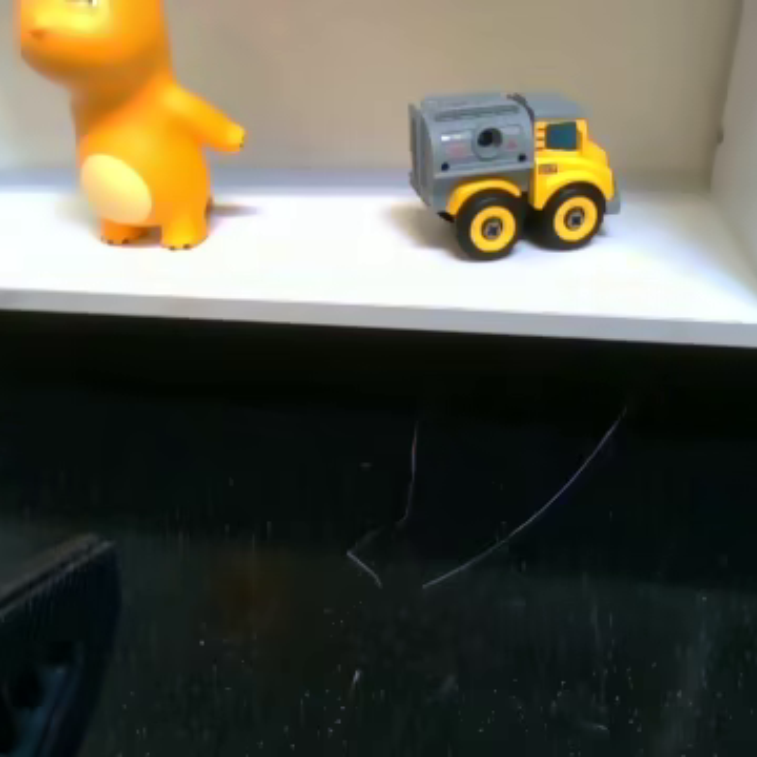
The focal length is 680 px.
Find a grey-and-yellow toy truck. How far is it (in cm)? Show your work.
Position in the image: (505, 154)
Edge pixels: (512, 96), (516, 243)
Apparent size = sqrt((516 - 512)^2 + (243 - 96)^2) = 147 px
Actual size ≈ 6.7 cm
Distance = focal length * actual size / apparent size = 680 * 6.7 / 147 = 31.0 cm
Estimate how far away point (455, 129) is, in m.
0.305
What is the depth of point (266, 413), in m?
0.392
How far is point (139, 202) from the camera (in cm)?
34.4
